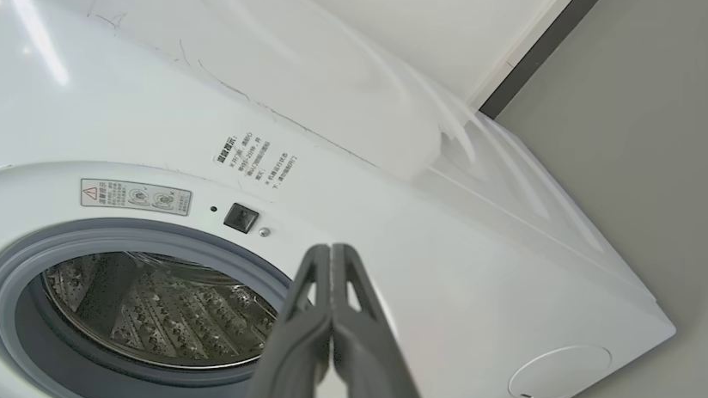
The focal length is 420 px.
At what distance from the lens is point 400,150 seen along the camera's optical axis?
0.369 m

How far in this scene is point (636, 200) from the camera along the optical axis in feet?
1.980

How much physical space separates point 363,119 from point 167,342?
55.6cm

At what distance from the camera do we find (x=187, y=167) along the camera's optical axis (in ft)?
0.939

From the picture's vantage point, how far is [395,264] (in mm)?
357

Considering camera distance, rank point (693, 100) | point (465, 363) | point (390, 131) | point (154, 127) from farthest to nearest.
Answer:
1. point (693, 100)
2. point (465, 363)
3. point (390, 131)
4. point (154, 127)

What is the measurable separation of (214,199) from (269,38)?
0.165m

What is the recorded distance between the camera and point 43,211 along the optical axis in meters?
0.318

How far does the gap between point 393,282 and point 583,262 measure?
20.8cm

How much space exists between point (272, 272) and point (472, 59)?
27.19 inches

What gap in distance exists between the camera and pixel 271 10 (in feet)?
1.596

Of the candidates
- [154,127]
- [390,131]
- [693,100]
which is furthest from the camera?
[693,100]

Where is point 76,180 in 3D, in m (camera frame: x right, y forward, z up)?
(-0.209, 0.306, 0.014)

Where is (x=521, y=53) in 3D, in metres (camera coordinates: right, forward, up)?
(0.331, 0.888, 0.287)

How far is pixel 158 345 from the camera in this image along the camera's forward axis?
0.663m

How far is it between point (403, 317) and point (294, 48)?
0.910 ft

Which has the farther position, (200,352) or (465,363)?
(200,352)

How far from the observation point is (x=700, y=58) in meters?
0.612

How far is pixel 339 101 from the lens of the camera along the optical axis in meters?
0.374

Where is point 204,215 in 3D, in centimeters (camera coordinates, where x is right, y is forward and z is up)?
(-12.1, 33.6, -1.3)

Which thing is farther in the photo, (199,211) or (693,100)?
(693,100)

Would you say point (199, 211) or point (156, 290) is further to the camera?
point (156, 290)

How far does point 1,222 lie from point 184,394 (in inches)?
13.40
